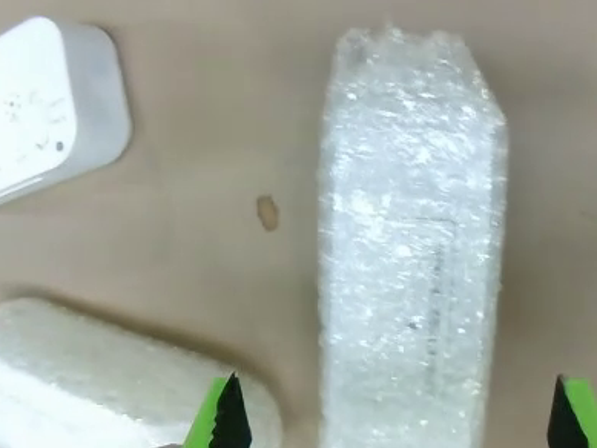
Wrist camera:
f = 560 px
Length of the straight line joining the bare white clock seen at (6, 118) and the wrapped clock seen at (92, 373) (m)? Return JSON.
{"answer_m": 0.118}
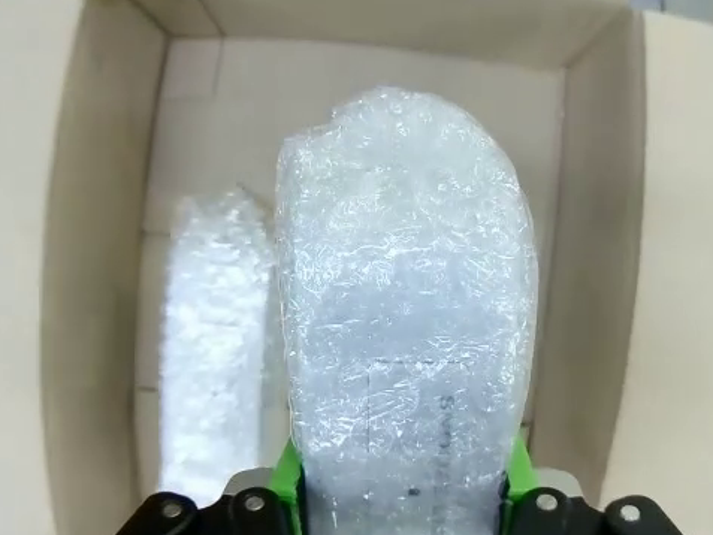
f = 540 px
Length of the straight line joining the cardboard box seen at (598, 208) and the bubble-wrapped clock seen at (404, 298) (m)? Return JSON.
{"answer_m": 0.181}
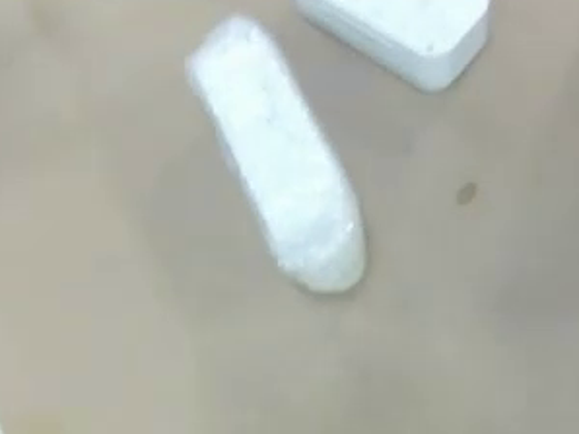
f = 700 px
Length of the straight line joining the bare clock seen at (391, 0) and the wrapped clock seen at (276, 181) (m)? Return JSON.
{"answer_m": 0.159}
